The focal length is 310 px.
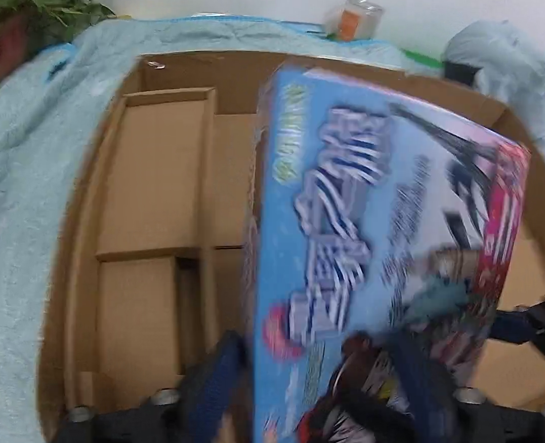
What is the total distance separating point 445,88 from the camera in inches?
13.10

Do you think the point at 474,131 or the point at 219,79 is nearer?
the point at 474,131

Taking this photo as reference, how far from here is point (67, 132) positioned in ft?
1.188

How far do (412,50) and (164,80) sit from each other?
2.356 ft

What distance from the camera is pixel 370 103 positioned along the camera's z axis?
84mm

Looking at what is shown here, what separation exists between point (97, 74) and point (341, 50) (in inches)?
19.26

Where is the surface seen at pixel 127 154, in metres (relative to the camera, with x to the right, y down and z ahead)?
(-0.124, -0.058, 0.242)

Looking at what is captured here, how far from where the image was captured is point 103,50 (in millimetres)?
466

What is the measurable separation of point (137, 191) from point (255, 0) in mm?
619

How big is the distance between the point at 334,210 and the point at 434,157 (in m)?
0.039

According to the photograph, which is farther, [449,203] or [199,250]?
[199,250]

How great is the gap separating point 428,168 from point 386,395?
9.0 centimetres

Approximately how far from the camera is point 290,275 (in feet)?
0.298

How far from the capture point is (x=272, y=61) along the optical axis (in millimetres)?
309

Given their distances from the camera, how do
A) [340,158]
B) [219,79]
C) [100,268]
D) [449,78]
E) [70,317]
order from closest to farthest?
[340,158]
[70,317]
[100,268]
[219,79]
[449,78]

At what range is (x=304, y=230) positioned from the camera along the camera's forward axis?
0.295 ft

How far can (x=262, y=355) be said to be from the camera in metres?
0.093

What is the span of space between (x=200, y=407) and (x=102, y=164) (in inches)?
8.54

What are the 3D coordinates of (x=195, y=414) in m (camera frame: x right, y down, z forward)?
(-0.022, 0.049, 0.069)

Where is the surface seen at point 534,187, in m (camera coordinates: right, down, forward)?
(0.329, -0.055, 0.297)

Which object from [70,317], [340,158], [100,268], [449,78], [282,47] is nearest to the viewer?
[340,158]

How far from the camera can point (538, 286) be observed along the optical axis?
0.264 m

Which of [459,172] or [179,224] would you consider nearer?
[459,172]
